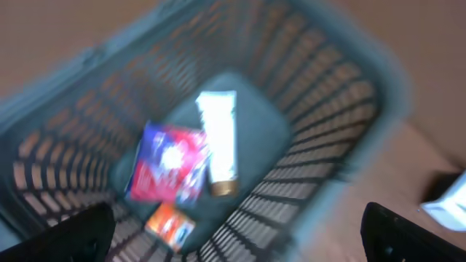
- Could you tell me whether the purple pouch would fit into a gap 0.06 m wide?
= No
- Determine whether the orange packet is narrower than 0.2 m.
= Yes
- Where along the depth axis is the orange packet, counting from the camera in m?
= 0.416
- I want to know how far the purple pouch is from the camera. (in m)
= 0.410
